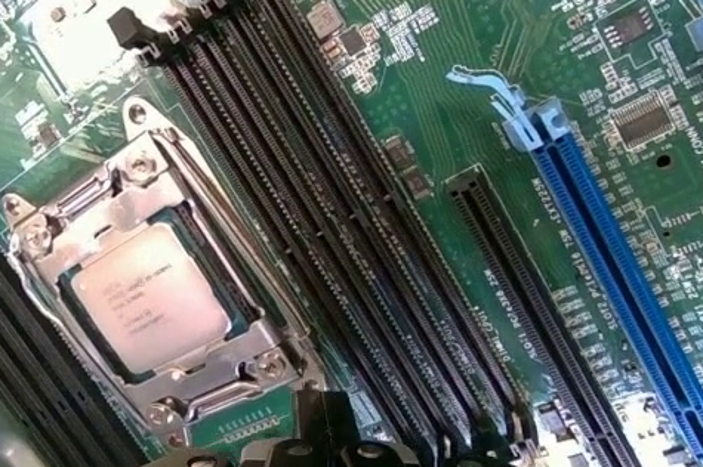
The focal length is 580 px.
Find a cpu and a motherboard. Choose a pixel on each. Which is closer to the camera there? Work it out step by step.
Cpu: pixel (147, 299), depth ≈ 17.6 cm
Motherboard: pixel (453, 155), depth ≈ 14.6 cm
Comparison: 14.6 < 17.6
Closer: motherboard
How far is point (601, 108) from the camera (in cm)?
13.3
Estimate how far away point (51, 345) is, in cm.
20.1
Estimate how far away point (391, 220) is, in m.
0.149
